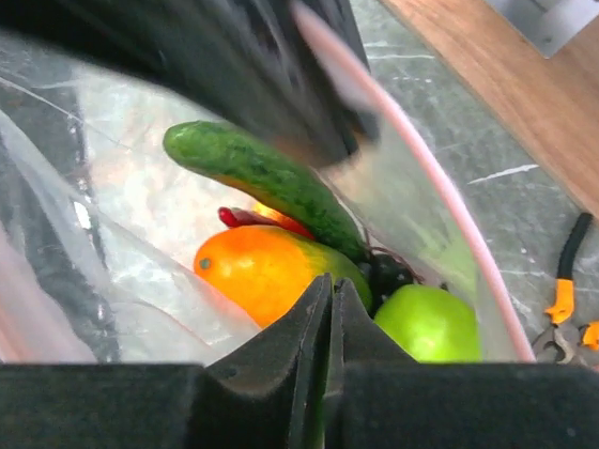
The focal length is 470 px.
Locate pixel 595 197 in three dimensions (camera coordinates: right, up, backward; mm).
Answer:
(248, 23, -364)

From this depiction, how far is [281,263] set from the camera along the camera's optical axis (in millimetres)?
240

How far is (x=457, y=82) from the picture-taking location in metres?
0.41

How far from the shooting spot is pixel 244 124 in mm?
74

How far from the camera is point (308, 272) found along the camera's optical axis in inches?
9.54

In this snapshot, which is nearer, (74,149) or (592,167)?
(592,167)

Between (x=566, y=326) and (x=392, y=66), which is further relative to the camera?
(x=392, y=66)

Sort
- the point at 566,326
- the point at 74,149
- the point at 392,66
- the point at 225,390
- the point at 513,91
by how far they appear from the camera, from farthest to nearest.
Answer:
the point at 74,149, the point at 392,66, the point at 513,91, the point at 566,326, the point at 225,390

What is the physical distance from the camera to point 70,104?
0.46 m

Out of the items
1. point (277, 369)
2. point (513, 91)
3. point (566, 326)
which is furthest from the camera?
point (513, 91)

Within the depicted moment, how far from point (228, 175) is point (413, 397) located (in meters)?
0.18

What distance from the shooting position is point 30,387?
0.04m

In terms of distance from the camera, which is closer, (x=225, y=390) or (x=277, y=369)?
(x=225, y=390)

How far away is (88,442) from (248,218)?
236 millimetres

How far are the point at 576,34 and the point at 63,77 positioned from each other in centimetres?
47.6

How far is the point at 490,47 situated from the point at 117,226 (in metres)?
0.37

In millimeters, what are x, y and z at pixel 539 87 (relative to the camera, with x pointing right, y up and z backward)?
(209, 120, -384)

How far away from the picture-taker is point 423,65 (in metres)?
0.42

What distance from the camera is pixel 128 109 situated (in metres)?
0.46

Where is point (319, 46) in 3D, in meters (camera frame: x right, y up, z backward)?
(0.003, 0.022, -0.057)

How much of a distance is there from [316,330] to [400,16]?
0.40 metres

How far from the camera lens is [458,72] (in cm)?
39.8

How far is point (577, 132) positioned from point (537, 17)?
0.11 m
